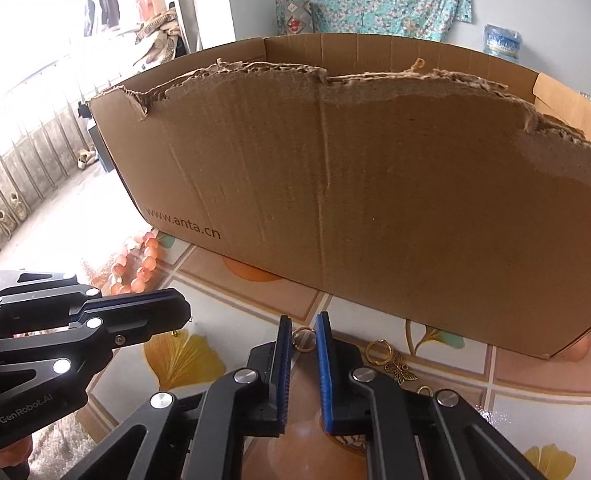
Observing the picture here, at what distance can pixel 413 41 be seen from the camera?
0.628ft

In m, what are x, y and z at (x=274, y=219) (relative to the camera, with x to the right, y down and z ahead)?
(-0.009, -0.009, 0.118)

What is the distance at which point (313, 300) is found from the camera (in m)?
0.141

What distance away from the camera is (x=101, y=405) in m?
0.101

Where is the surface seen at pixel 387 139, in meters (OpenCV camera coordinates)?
(0.025, -0.028, 0.069)

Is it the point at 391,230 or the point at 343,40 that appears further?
the point at 343,40

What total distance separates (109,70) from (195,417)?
2.855 m

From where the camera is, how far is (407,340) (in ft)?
0.388

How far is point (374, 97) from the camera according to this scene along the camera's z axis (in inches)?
2.41

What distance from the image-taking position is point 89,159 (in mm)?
1694

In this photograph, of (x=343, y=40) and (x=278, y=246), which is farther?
(x=343, y=40)

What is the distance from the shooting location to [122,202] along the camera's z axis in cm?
23.5

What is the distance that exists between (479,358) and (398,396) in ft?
0.244

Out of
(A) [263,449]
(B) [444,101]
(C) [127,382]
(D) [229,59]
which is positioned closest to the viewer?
(B) [444,101]

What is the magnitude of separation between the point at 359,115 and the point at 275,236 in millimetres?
73

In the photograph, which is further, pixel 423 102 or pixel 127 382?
pixel 127 382

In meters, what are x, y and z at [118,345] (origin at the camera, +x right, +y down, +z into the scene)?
(-0.077, 0.044, 0.094)

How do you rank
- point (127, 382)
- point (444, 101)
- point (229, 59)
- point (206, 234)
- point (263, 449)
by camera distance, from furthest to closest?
point (229, 59)
point (206, 234)
point (127, 382)
point (263, 449)
point (444, 101)

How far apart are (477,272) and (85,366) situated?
148 mm

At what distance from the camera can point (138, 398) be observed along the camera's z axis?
0.106 metres

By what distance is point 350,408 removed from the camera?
0.067 meters

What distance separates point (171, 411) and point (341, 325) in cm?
9.0

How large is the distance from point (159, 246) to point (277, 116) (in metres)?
0.147
